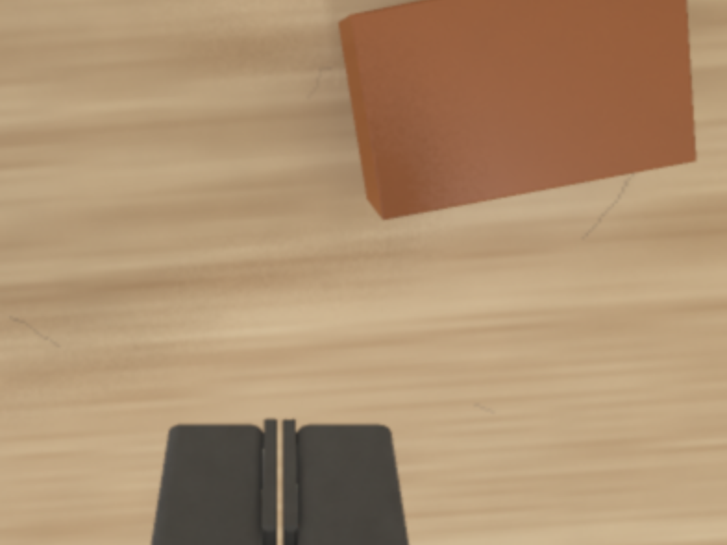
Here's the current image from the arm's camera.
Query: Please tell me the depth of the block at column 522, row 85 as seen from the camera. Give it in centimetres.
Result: about 15.7cm
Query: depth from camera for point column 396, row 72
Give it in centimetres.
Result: about 15.4cm
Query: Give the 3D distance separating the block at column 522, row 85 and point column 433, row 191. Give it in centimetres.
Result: about 2.4cm
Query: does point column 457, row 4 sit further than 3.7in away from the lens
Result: yes
